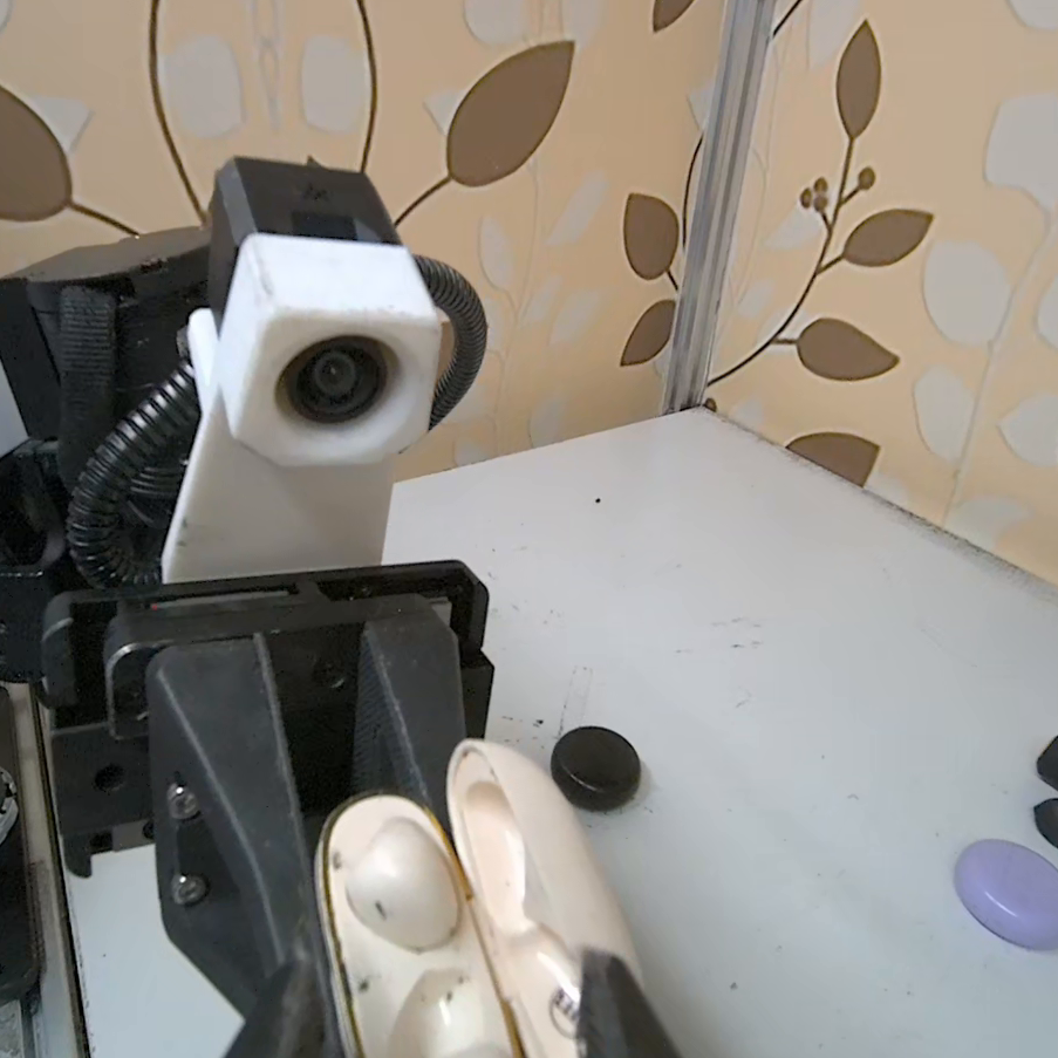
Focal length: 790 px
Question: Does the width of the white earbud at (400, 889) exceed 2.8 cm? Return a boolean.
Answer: false

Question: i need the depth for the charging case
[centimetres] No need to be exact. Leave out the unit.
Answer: 11

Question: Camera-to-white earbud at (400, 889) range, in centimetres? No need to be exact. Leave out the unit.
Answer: 12

